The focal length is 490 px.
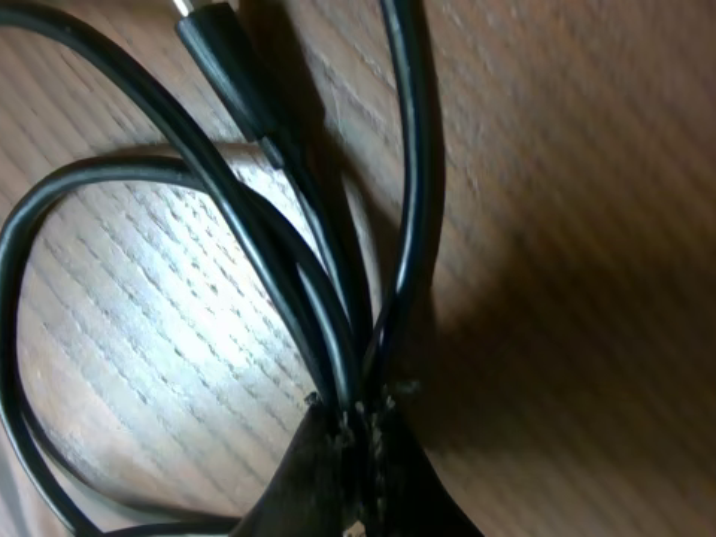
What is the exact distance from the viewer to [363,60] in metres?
0.077

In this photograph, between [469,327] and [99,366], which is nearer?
[469,327]

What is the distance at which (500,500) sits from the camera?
0.100 metres

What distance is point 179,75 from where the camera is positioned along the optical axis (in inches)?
3.33

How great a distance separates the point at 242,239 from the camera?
8.4 cm

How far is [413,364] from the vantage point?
9.4cm

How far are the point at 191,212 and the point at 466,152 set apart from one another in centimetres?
5.3

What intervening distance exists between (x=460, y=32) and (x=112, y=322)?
0.303ft

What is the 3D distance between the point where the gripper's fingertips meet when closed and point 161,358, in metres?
0.045

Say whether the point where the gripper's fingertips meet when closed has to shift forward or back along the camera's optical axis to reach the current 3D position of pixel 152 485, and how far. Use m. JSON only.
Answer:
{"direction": "forward", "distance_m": 0.028}

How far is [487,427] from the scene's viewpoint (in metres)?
0.095

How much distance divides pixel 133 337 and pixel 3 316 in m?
0.035

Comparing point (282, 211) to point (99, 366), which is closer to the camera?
point (282, 211)

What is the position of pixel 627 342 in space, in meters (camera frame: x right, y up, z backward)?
(0.046, -0.013, -0.083)

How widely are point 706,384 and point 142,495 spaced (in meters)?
0.129

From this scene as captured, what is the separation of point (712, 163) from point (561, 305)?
0.099 ft

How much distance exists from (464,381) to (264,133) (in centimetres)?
5.8

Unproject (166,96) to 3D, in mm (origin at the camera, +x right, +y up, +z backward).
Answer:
(-33, 30, -83)

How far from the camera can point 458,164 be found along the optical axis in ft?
0.261

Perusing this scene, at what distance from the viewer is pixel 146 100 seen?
8.2 cm

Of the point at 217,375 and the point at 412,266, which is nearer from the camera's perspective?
the point at 412,266

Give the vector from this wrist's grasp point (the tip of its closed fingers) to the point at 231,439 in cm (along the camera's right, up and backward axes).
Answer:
(-2.6, -0.5, -1.6)

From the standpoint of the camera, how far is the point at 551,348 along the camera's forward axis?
0.087 m

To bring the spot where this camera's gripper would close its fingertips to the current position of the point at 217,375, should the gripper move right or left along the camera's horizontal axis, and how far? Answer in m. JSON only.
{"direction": "left", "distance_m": 0.028}

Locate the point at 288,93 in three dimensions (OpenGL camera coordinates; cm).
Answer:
(-1.2, 3.0, -8.2)
